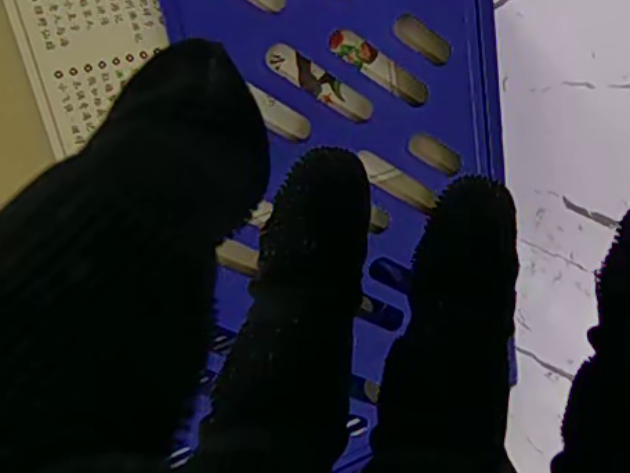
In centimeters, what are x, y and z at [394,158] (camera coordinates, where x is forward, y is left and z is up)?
(28.9, -3.1, 3.0)

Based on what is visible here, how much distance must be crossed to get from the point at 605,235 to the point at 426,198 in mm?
73

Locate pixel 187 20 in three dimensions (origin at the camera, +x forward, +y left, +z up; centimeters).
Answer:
(24.4, 4.0, 6.9)

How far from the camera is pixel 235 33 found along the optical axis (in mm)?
251

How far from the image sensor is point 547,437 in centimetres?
35.5

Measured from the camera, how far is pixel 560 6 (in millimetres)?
240

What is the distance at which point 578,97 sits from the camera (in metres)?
0.248

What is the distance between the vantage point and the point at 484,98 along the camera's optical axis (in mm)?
292

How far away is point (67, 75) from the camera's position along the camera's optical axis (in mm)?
242

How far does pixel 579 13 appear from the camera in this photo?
0.232m

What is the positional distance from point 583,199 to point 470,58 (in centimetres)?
7.0

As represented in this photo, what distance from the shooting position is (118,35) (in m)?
0.242

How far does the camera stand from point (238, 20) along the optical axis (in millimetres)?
250

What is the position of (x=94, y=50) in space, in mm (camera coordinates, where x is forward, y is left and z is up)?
(242, 67, 58)

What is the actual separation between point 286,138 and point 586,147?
106 mm
